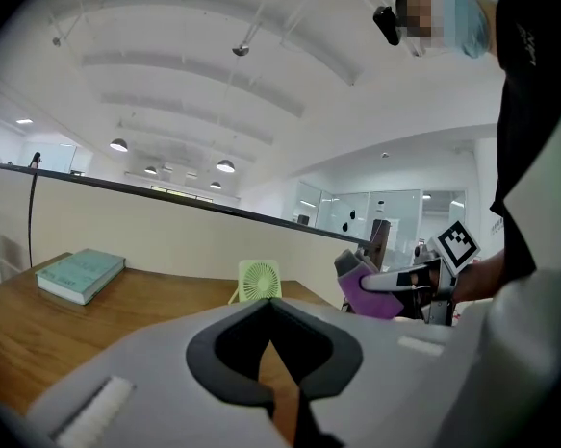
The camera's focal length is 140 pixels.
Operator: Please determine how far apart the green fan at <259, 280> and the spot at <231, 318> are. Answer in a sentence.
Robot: The Euclidean distance from the green fan at <259, 280> to the spot at <231, 318> measures 0.29 metres.
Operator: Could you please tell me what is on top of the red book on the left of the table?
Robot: The book on the left is actually teal rather than red, and nothing appears to be resting on it.
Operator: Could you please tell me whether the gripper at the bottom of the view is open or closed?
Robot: It looks partly open.
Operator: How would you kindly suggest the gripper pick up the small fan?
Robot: Please grip it gently by the sides of its frame, keeping clear of the front grille.
